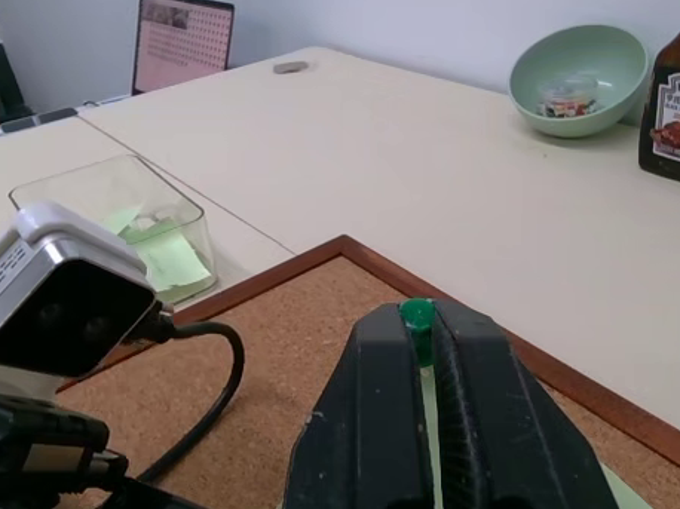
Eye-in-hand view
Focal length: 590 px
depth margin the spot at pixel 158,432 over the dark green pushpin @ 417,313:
19.9 cm
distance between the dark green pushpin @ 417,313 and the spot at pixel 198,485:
20.9 cm
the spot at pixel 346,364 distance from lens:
7.2 cm
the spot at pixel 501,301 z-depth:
37.2 cm
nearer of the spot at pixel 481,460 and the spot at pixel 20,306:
the spot at pixel 481,460
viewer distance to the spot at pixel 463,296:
38.0 cm
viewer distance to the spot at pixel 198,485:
26.2 cm
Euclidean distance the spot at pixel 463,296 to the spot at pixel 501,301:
2.4 cm
